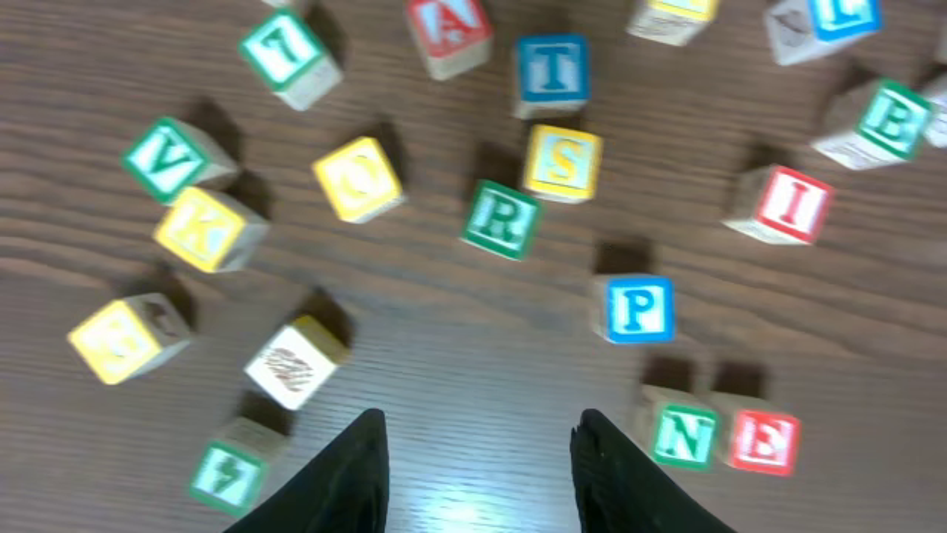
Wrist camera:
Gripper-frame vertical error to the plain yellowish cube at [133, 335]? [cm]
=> down: 5.2
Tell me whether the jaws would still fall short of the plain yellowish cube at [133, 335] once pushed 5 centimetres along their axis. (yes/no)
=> Yes
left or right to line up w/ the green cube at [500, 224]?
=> right
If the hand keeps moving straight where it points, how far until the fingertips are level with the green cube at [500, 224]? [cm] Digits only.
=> 13.8
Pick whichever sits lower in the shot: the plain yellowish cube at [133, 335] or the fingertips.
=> The fingertips
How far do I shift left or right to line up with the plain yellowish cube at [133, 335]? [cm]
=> left: 15.7
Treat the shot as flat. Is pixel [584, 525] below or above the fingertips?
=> Below
